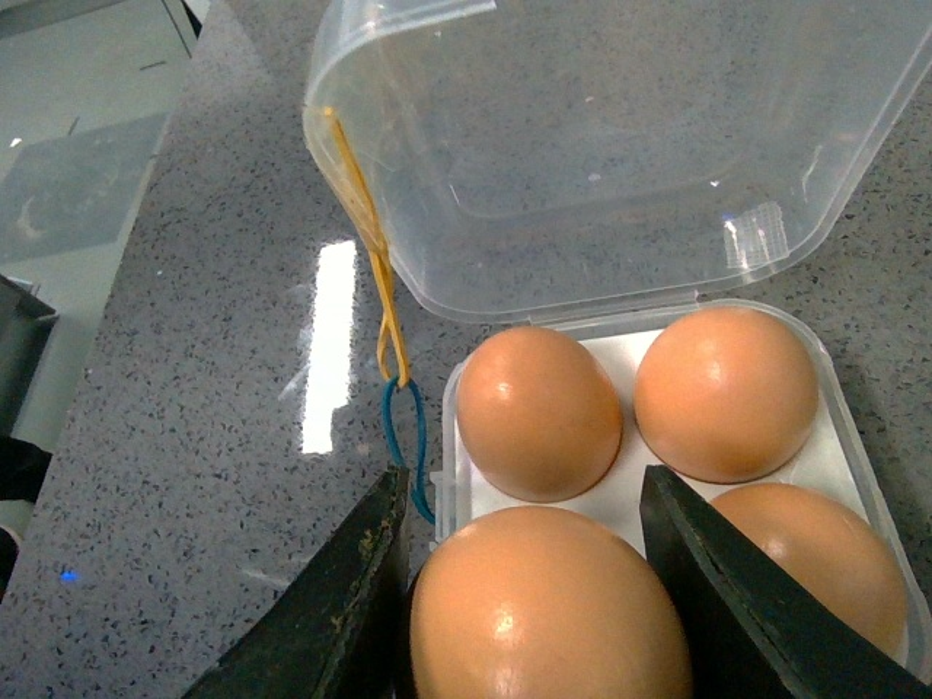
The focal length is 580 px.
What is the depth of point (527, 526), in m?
0.084
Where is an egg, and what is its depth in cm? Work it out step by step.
Position in the image: (535, 605)
Edges: (412, 602), (670, 602)
Apparent size = 670 - 412 = 258 px
True size ≈ 3.5 cm
Distance = focal length × true size / apparent size = 580 × 3.5 / 258 = 7.9 cm
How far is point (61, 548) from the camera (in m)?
0.215
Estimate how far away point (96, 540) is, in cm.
21.2
